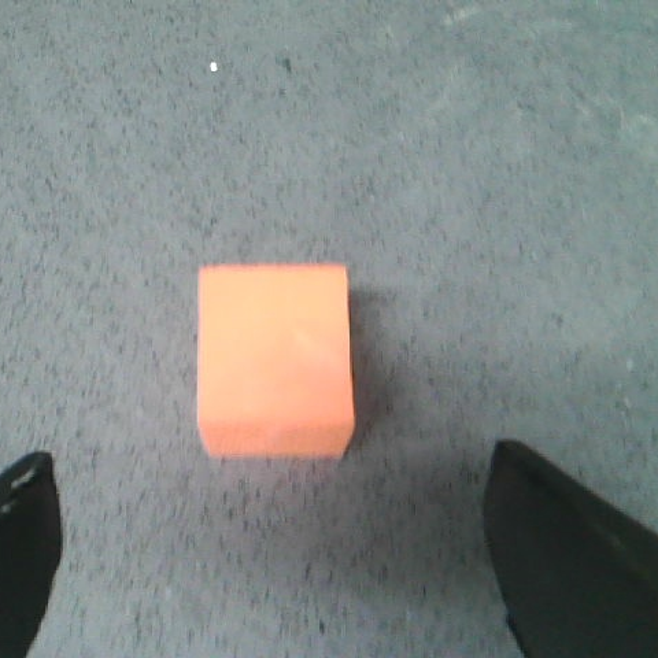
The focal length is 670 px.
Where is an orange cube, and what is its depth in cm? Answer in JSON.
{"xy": [273, 394], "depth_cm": 25.0}
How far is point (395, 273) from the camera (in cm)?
34.1
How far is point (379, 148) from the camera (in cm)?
37.2
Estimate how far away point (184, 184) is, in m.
0.360
